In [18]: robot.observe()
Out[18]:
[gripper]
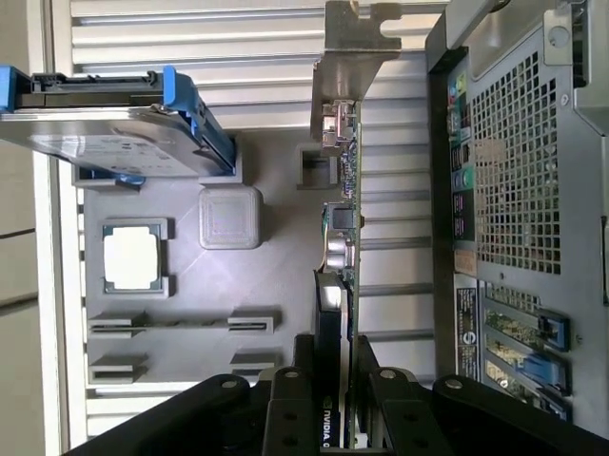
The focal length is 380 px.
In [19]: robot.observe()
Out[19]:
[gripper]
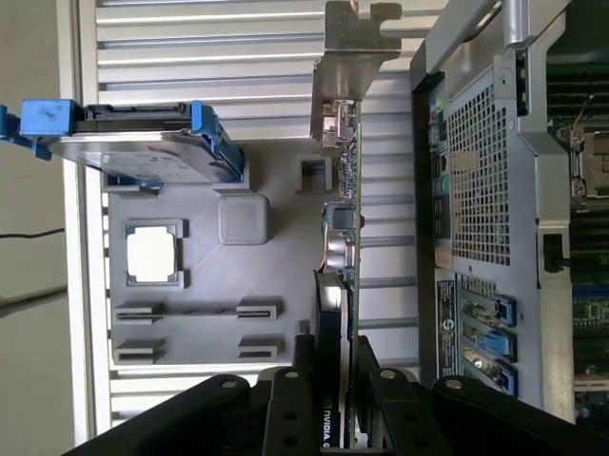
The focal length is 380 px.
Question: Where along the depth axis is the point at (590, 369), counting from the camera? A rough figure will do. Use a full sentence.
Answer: The distance from the camera to the point at (590, 369) is 13 inches.

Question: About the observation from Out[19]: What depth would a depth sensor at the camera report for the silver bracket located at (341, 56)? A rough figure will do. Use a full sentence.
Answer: The silver bracket located at (341, 56) appears at a camera distance of 5 inches.

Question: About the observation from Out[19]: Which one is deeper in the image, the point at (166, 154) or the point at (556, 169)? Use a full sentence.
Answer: Of the pair the point at (556, 169) and the point at (166, 154), the one farther out is the point at (166, 154).

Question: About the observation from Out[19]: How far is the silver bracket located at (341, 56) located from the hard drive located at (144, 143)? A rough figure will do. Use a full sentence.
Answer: The distance of the silver bracket located at (341, 56) from the hard drive located at (144, 143) is about 5 inches.

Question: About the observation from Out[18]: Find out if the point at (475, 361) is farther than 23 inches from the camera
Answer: no

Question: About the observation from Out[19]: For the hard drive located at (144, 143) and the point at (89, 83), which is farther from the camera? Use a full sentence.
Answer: Between the hard drive located at (144, 143) and the point at (89, 83), the greater distance from the camera belongs to the point at (89, 83).

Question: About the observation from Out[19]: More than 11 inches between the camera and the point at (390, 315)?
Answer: yes

